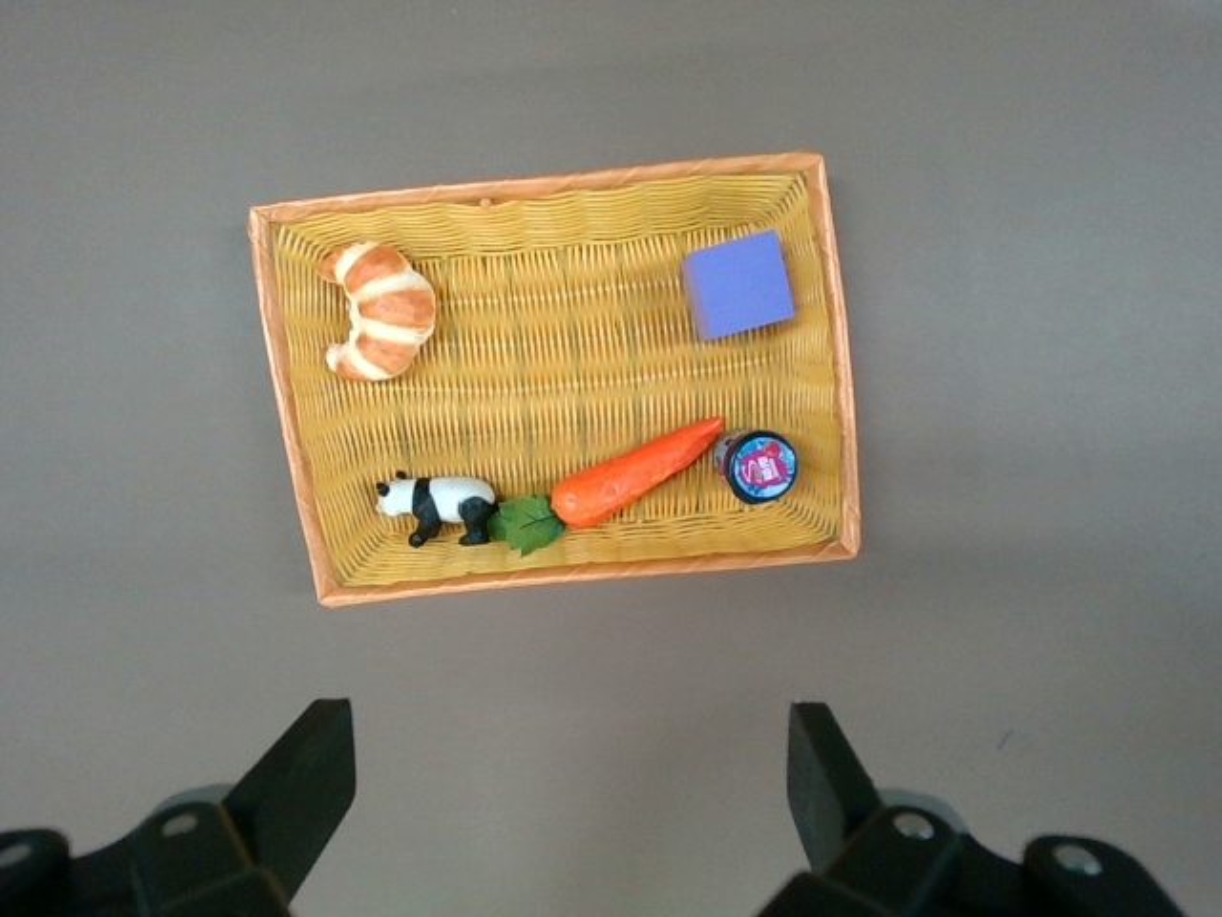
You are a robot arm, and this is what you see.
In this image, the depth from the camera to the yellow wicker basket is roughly 22.4 inches.
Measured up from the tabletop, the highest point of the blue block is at 2.7 inches.
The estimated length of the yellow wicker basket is 15.5 inches.
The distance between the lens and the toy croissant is 20.4 inches.
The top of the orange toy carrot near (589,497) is 1.8 inches above the tabletop.
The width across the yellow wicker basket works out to 11.0 inches.
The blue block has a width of 2.6 inches.
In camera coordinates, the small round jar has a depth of 19.5 inches.
